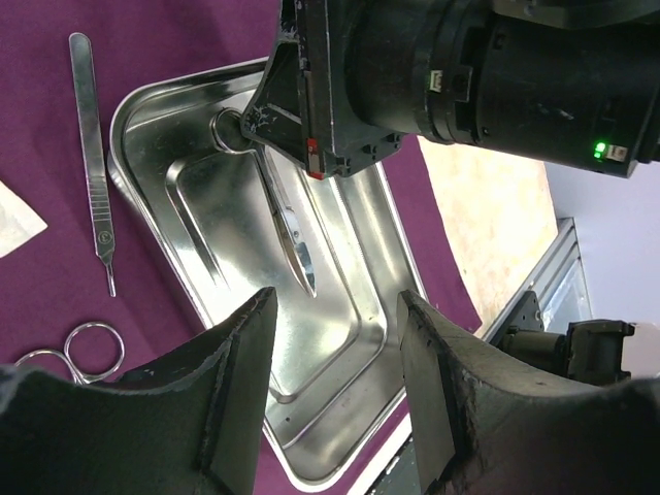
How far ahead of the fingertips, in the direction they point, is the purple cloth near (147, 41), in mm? around 144 mm
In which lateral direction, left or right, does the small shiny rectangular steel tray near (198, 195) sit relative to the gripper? left
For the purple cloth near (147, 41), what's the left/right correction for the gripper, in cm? left 10.5 cm
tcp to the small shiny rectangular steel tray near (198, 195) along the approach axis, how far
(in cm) around 9.3 cm
